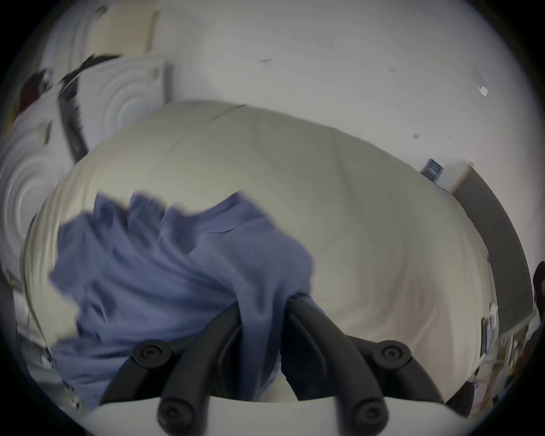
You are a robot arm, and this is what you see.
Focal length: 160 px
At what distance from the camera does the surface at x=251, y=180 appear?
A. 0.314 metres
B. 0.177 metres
A. 0.314 metres

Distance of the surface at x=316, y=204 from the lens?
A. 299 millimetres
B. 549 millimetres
A. 299 millimetres

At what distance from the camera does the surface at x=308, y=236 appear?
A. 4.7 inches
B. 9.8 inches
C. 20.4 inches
B. 9.8 inches

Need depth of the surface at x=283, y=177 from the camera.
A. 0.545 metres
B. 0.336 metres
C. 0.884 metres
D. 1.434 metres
B. 0.336 metres

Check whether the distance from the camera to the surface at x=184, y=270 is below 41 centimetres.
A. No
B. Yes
B. Yes

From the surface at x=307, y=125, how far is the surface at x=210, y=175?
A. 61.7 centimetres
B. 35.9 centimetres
A. 61.7 centimetres

